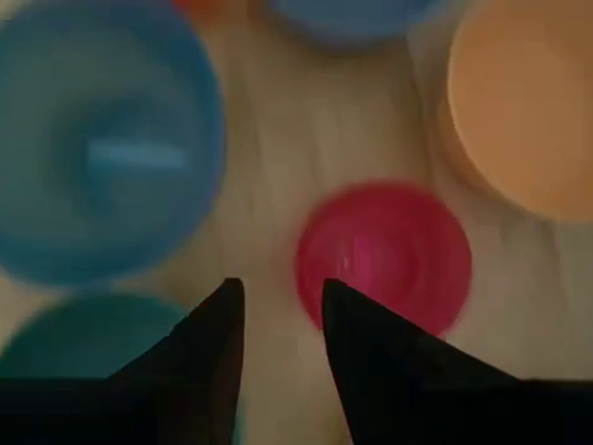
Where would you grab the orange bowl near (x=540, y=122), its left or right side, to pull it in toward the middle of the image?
left
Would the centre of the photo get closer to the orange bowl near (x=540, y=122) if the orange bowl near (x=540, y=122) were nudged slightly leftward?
yes
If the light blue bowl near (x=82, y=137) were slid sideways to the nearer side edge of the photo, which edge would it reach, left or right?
left
